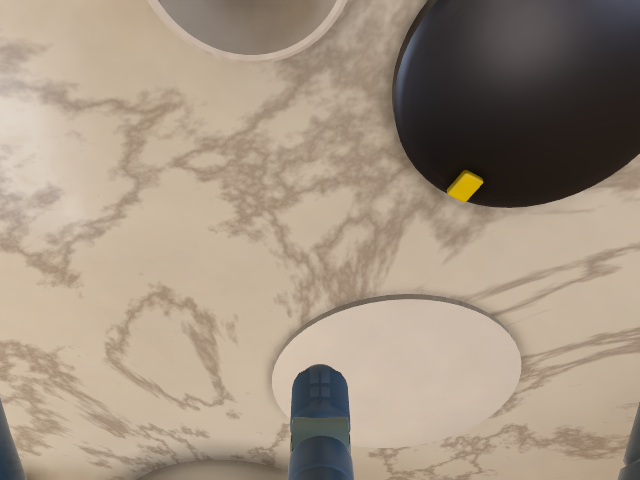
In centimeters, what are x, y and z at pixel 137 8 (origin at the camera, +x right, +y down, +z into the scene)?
(-10.4, -13.2, 32.9)

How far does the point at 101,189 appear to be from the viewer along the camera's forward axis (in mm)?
411

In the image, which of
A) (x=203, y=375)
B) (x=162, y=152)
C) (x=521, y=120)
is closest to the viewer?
(x=521, y=120)

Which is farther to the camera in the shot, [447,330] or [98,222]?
[447,330]

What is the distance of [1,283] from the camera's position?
470mm

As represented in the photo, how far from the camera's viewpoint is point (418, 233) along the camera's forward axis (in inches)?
17.44

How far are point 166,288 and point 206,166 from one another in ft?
0.424

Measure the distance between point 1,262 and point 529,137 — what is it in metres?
0.404

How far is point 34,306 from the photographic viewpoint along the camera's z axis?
489mm

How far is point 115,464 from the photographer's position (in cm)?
66.5

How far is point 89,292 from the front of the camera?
47.9 cm

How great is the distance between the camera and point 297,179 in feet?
1.338

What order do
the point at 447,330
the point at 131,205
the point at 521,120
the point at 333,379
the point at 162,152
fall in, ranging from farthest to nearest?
the point at 447,330 → the point at 131,205 → the point at 162,152 → the point at 521,120 → the point at 333,379

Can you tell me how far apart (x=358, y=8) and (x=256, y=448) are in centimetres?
49.3

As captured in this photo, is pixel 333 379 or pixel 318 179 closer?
pixel 333 379

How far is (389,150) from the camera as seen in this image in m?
0.394

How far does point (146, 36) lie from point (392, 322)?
0.297 m

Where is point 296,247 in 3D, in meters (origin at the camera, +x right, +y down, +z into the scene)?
(-0.018, 0.006, 0.450)

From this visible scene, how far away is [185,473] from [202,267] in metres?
0.308

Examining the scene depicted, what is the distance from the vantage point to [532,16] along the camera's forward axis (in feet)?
1.048

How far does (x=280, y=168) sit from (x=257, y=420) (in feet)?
1.051

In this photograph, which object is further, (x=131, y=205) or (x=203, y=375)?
(x=203, y=375)

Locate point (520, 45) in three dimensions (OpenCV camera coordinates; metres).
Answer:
(0.115, -0.111, 0.330)
